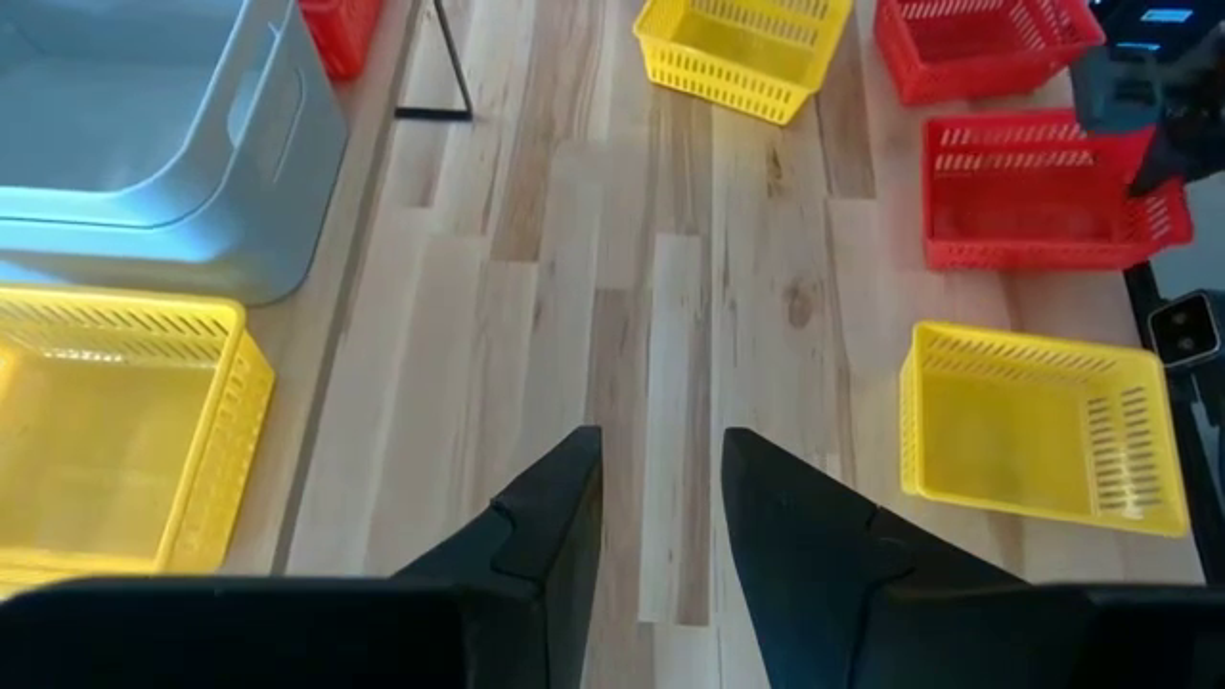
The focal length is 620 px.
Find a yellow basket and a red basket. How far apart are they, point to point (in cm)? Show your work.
Yellow basket: pixel (1036, 412), depth: about 43.2 cm
Red basket: pixel (1030, 209), depth: about 48.9 cm
Difference across the image: about 16.0 cm
Depth difference = 48.9 - 43.2 = 5.7 cm
Total distance = sqrt(difference across the image^2 + depth difference^2) = sqrt(16.0^2 + 5.7^2) = 17.0 cm
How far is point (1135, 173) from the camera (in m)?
0.43
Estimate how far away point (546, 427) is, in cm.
43.3
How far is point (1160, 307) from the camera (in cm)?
44.5
